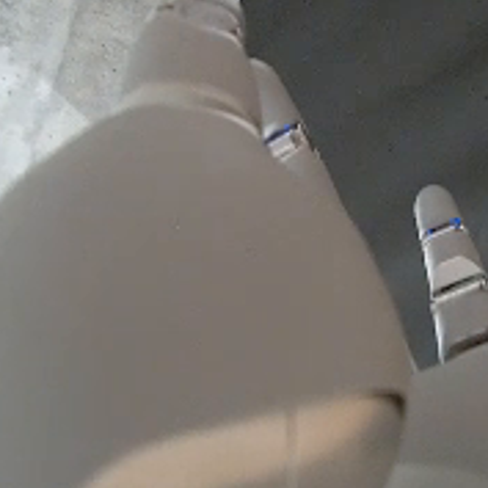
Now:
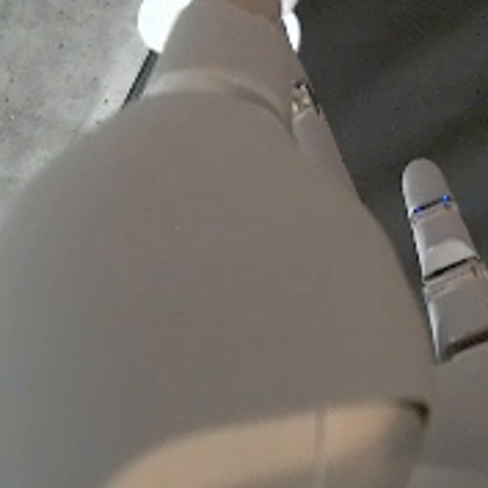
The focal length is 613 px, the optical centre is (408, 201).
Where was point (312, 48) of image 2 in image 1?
out of view
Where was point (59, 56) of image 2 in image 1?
out of view
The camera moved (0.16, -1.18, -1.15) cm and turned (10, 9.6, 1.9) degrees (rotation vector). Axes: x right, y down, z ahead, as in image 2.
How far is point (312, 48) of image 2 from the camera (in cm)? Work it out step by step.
Match in image 1: out of view, so can't triangulate
Estimated depth ≈ 75.6 cm
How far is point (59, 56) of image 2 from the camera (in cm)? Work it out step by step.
Match in image 1: out of view, so can't triangulate
Estimated depth ≈ 84.7 cm
